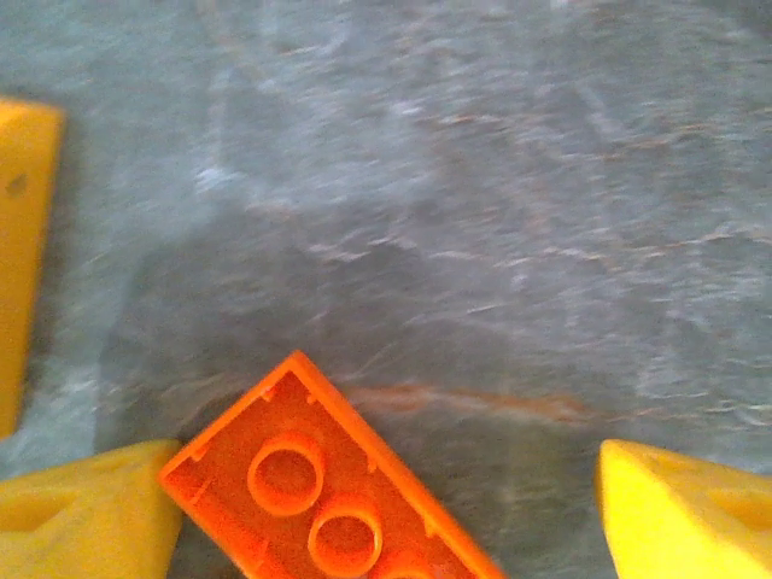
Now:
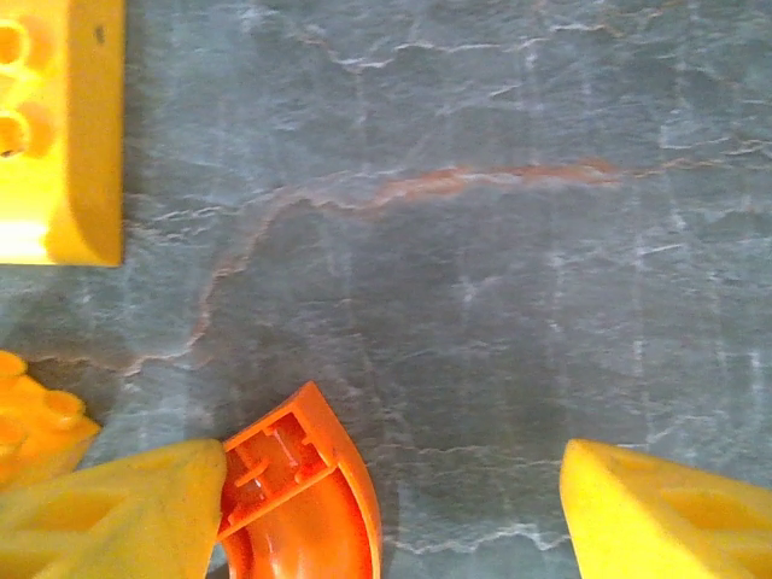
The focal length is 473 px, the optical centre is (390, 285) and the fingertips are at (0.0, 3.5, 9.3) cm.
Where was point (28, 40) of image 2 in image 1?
out of view
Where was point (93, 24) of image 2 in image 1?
[11, 175]
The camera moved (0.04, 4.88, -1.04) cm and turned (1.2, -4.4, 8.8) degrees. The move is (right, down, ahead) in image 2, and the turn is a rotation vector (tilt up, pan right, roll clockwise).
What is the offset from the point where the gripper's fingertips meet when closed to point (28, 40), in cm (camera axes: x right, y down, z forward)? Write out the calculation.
In image 1: out of view, so can't triangulate
Depth by eye ≈ 8.5 cm
Right of the camera = (x - centre x) · depth / focal length = (28 - 390) · 8.5 / 473 = -6.5 cm
Down from the camera = (y - centre y) · depth / focal length = (40 - 285) · 8.5 / 473 = -4.4 cm
From the fingertips = (right, down, depth) - fingertips = (-6.5, -4.4, 8.5) - (0.0, 3.5, 9.3) = (-6.5, -7.9, -0.8) cm
Would closing now pinch that exact spot? no
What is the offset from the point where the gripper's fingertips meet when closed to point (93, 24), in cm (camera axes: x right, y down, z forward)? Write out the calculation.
In image 1: (11, 175)
Lens distortion: small
With the camera's turn undone = (11, 175) rotated by (-1.2, 4.4, -8.8) degrees = (58, 244)
Shift in y = 244 - 24 = 220 px
Pixels from centre = 244 - 285 = -41 px
Depth = (focal length · move down - pixels from centre · move ahead) / shift = (473 · 4.88 - (-41) · (-1.04)) / 220 = (2308.24 - 42.64) / 220 = 2265.6 / 220 = 10.3 cm
Right of the camera ≈ -6.6 cm
Down from the camera ≈ -5.8 cm
From the fingertips = (right, down, depth) - fingertips = (-6.6, -5.8, 10.3) - (0.0, 3.5, 9.3) = (-6.6, -9.3, 1.0) cm
Would closing now pinch that exact spot? no
